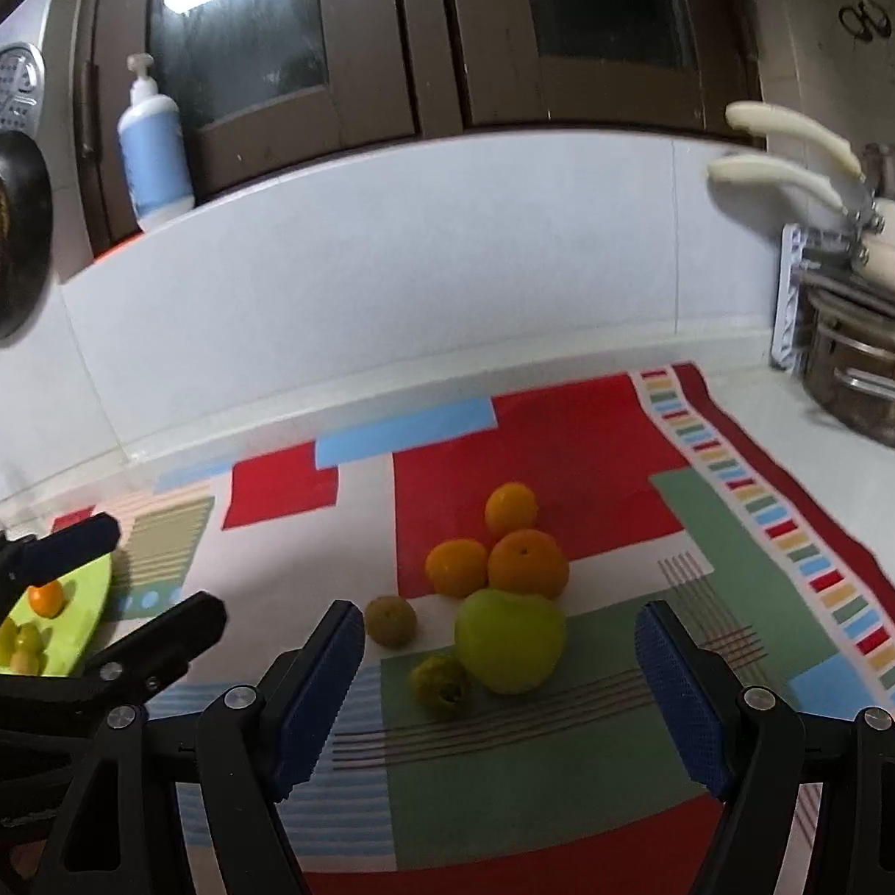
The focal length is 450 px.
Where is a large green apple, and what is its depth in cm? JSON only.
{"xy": [511, 641], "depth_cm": 17.5}
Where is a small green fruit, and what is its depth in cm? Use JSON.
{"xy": [437, 681], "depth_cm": 18.0}
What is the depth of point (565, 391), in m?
0.386
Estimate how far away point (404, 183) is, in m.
0.297
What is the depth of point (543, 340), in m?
0.400
